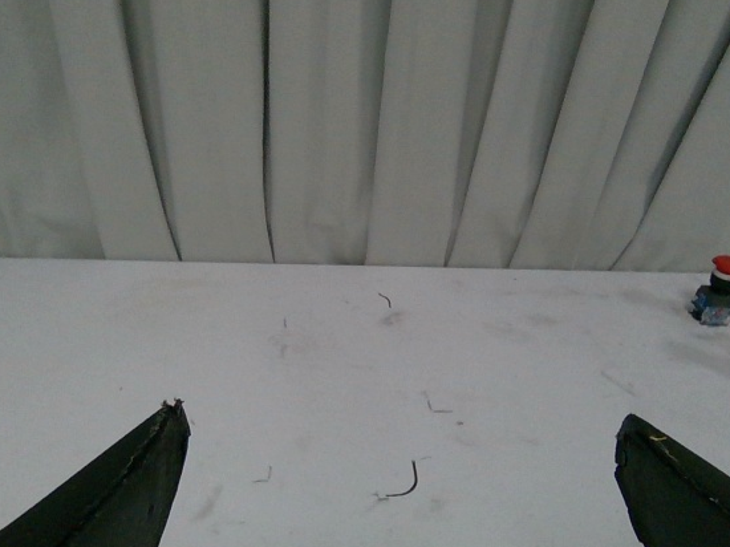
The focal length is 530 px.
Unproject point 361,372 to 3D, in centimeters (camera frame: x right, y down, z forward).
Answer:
(-0.4, 9.6, 50.9)

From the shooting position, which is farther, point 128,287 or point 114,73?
point 128,287

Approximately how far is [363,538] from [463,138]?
0.431 m

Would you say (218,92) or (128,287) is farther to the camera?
(128,287)

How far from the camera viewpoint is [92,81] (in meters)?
0.527

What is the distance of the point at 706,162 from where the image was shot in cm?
63.5

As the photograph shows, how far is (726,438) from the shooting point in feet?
1.512

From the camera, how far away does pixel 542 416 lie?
18.53 inches

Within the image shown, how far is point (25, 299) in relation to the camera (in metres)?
0.587

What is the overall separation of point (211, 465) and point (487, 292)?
39.6 centimetres

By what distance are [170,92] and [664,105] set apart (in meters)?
0.528

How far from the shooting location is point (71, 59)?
20.25 inches

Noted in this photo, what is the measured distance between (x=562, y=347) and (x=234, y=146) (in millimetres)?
415

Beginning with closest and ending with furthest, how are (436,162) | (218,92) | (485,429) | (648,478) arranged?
1. (648,478)
2. (485,429)
3. (218,92)
4. (436,162)

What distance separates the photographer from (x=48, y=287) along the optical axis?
2.007 feet

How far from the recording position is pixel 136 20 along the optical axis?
515 millimetres

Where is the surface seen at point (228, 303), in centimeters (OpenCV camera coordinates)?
(-15.7, 3.5, 60.4)

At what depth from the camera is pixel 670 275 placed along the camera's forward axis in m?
0.728

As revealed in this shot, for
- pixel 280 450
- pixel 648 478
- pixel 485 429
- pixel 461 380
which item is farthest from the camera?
pixel 461 380

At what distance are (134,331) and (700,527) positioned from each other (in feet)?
1.815

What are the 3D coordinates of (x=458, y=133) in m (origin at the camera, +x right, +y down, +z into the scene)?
(0.102, -0.153, 0.591)

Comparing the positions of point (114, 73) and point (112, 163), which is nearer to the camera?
point (114, 73)

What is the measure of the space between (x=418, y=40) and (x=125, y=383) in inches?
17.02
